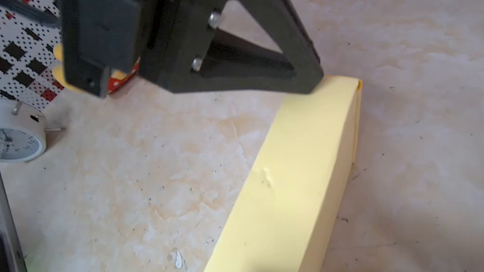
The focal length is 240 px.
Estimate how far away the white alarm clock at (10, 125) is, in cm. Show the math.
Physical span ~ 9.2 cm
Edges: (9, 162), (12, 100)
Apparent span = sqrt((12 - 9)**2 + (162 - 100)**2) = 62 px
Distance from the camera = focal length * physical span / apparent span = 240 * 9.2 / 62 = 35.6 cm
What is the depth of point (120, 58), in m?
0.09
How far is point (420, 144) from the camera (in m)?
0.21
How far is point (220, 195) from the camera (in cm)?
25.5
